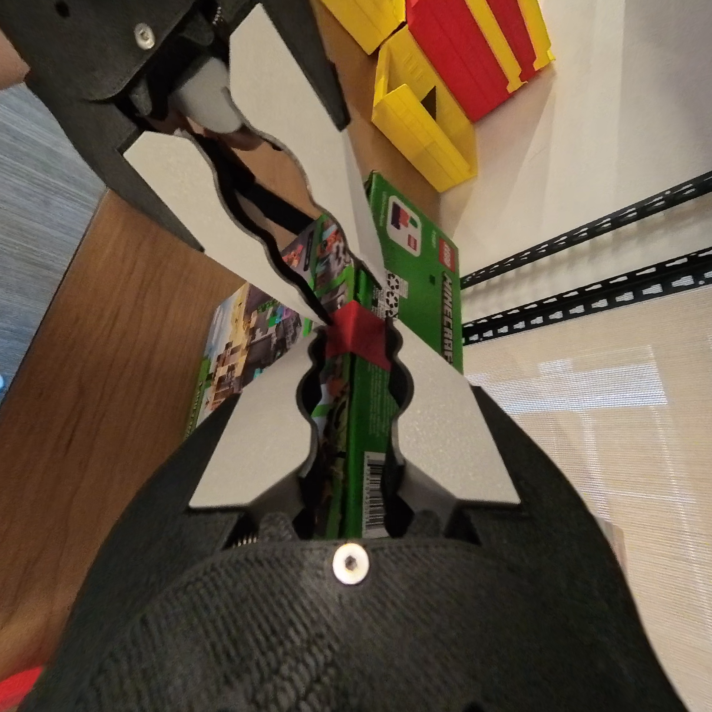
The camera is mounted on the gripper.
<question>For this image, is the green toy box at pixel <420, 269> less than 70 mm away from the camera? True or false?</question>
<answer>False.</answer>
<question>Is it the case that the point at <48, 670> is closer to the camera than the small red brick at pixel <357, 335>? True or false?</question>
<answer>True.</answer>
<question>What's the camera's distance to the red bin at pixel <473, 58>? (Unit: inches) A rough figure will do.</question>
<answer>About 26 in.</answer>
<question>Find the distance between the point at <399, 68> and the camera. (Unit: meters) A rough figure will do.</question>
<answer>Maybe 0.72 m.</answer>
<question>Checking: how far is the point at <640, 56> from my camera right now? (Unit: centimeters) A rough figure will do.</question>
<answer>It's 54 cm away.</answer>
